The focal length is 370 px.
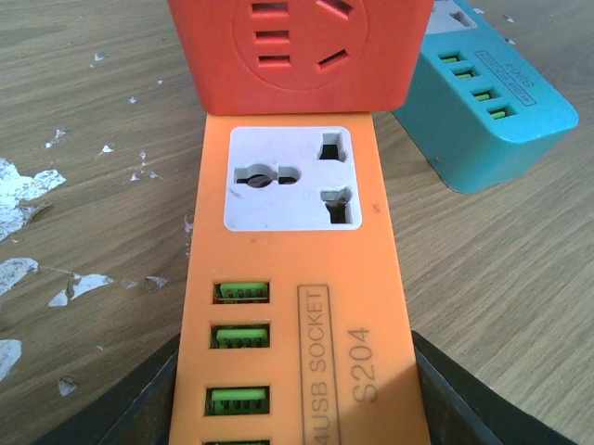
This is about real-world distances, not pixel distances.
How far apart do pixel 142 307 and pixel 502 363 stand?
11.4 centimetres

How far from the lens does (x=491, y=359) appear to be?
0.117m

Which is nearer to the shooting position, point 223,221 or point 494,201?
point 223,221

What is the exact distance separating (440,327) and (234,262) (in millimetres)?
76

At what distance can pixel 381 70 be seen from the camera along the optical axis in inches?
3.47

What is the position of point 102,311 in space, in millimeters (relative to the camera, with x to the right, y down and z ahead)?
(-55, 24, 103)

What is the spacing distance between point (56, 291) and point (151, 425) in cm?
6.0

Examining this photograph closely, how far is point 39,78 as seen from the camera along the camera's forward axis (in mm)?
140

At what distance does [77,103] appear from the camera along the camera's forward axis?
0.451ft

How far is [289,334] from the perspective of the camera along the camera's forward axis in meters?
0.076

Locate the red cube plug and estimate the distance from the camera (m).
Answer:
(299,44), 0.082 m

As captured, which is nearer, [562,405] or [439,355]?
[439,355]

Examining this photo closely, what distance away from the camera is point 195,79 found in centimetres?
9.2

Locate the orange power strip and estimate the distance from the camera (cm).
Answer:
(295,307), 7.9 cm

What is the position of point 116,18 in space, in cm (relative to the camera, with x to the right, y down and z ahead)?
(-8.2, -9.6, 16.6)

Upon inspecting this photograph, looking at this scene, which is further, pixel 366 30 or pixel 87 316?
pixel 87 316

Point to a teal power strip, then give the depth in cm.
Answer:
(492, 115), 13.6 cm

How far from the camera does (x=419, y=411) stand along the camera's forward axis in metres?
0.072

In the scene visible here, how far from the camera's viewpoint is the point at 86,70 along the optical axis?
0.480ft

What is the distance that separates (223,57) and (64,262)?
0.076 metres
